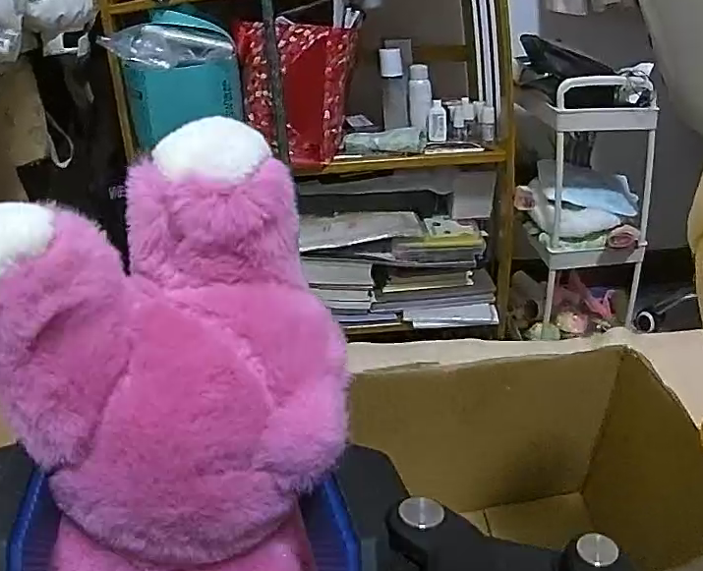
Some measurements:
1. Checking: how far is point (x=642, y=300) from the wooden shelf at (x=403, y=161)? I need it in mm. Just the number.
740
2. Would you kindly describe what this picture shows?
A pink furry plush with white tips is in front of the camera, with an open cardboard box beside it and a cluttered shelf and a white cart in the background.
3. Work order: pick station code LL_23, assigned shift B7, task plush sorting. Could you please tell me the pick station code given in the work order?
LL_23
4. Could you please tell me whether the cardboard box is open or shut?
It is open.
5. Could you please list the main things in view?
There is a pink plush, a cardboard box, a shelf with bags, bottles and stacked books or papers, and a white cart.
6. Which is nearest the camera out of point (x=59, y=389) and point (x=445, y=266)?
point (x=59, y=389)
